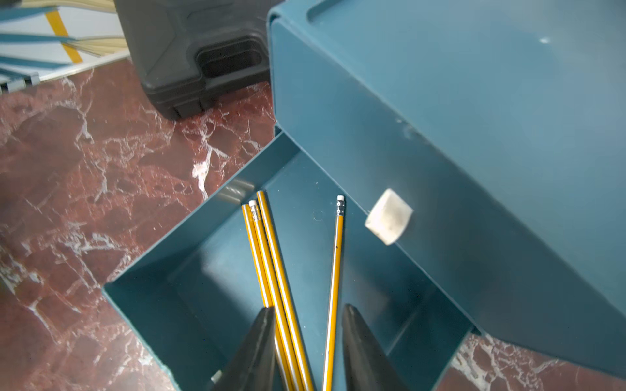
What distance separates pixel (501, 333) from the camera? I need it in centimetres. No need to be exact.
Depth: 12 cm.

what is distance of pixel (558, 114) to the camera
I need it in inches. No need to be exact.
4 in, roughly.

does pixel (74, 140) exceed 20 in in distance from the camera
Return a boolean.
false

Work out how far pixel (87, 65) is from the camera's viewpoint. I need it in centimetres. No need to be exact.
34 cm or so.

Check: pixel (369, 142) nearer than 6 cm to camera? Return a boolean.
false

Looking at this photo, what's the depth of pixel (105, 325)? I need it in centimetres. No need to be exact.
It's 23 cm away.

